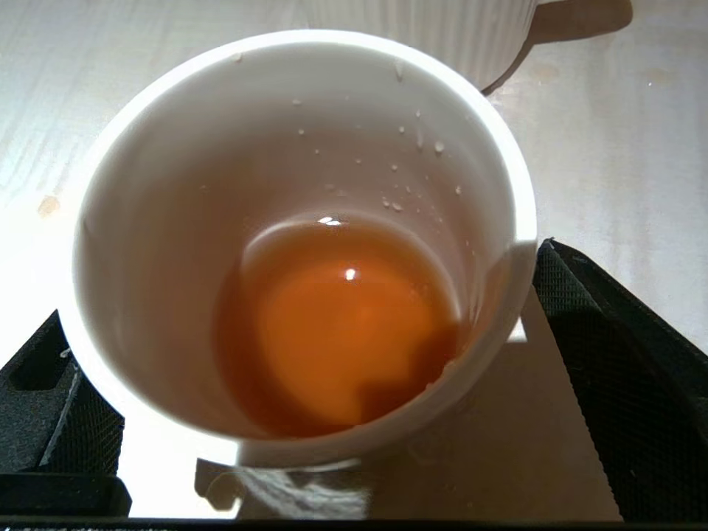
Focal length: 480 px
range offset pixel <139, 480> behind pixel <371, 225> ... 3 centimetres.
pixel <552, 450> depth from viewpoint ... 15 centimetres.
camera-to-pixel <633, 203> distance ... 19 centimetres.
